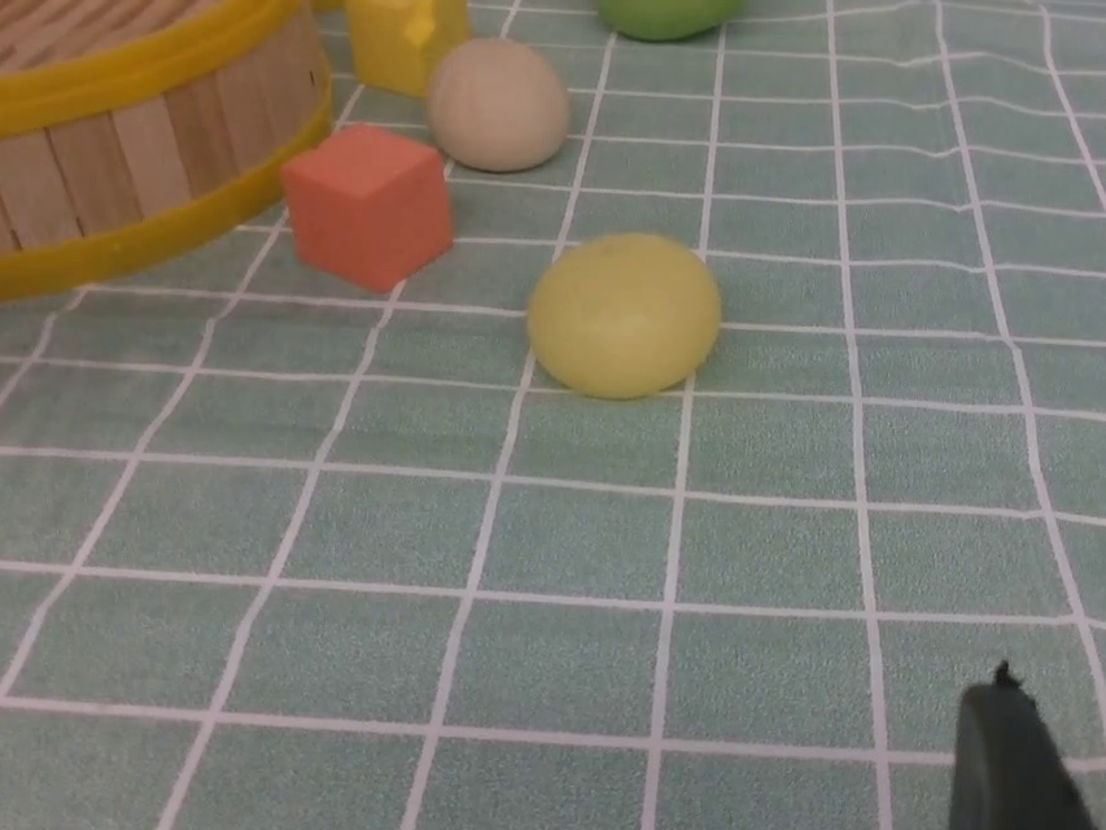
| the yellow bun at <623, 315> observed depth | 29.6 centimeters |
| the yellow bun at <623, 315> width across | 5.1 centimeters |
